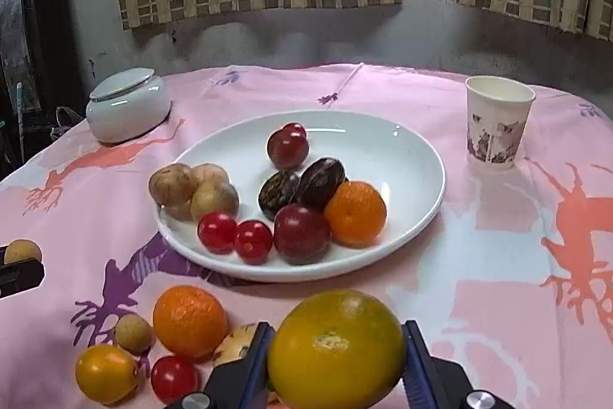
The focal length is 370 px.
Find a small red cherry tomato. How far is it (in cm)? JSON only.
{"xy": [176, 376], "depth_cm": 18.4}
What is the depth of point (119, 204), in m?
0.342
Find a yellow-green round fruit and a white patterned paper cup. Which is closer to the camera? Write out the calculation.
Yellow-green round fruit: at (336, 357), depth: about 9.7 cm
White patterned paper cup: at (499, 105), depth: about 29.9 cm
Compare the depths: 9.7 < 29.9
Closer: yellow-green round fruit
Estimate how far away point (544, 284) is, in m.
0.235
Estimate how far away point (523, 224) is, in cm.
28.4
